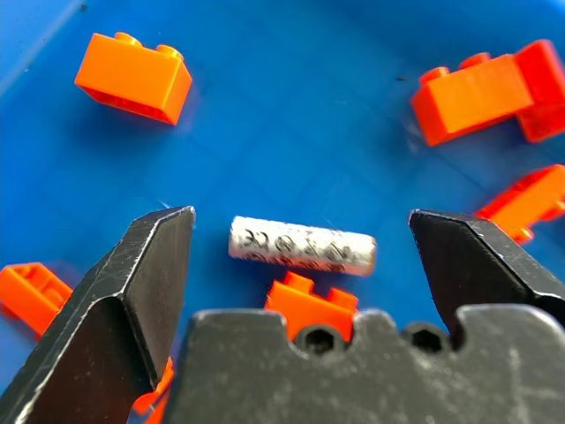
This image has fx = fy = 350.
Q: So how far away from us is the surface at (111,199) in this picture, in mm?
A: 144 mm
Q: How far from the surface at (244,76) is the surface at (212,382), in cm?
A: 13.6 cm
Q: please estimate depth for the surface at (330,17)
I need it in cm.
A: 15.7 cm
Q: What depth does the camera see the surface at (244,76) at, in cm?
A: 15.4 cm
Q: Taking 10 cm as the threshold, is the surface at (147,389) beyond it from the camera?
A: no
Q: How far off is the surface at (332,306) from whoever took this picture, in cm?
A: 11.8 cm
